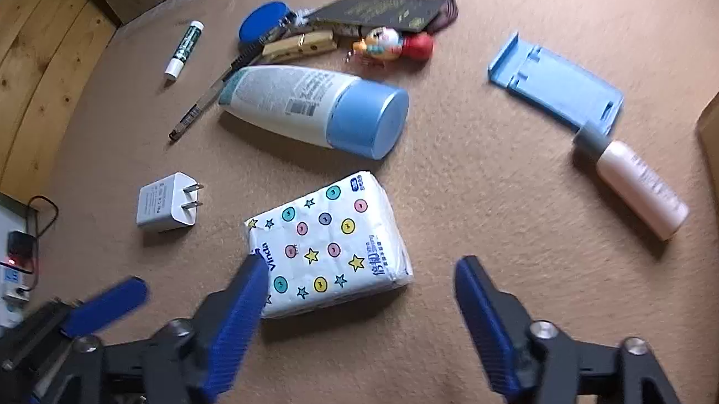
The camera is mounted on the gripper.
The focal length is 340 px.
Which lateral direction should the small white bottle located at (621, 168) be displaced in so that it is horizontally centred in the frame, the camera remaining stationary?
left

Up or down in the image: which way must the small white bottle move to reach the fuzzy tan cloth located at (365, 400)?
down

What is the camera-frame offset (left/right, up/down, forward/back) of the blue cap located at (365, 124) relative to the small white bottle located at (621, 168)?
left by 11.8 cm, up by 2.2 cm and forward by 4.5 cm

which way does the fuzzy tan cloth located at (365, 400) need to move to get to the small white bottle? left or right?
right

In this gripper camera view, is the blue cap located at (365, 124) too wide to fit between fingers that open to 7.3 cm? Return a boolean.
false

